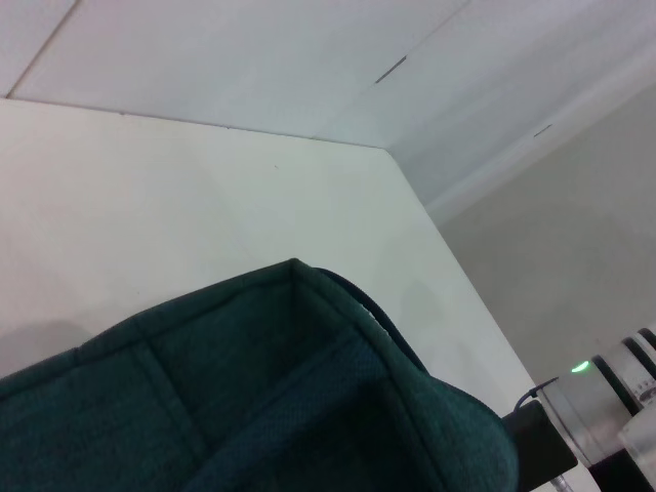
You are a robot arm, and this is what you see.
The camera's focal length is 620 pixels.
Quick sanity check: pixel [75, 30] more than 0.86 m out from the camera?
no
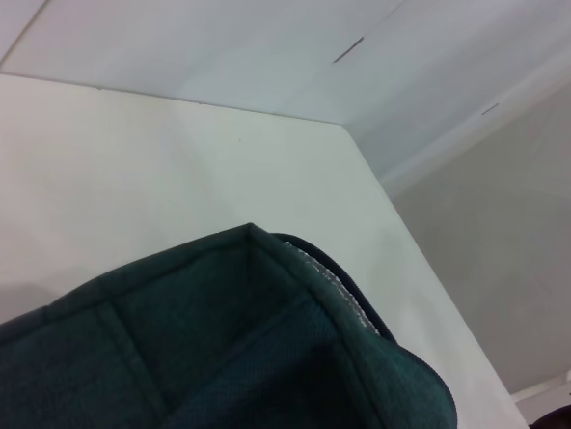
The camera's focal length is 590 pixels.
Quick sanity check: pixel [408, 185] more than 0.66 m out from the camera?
yes
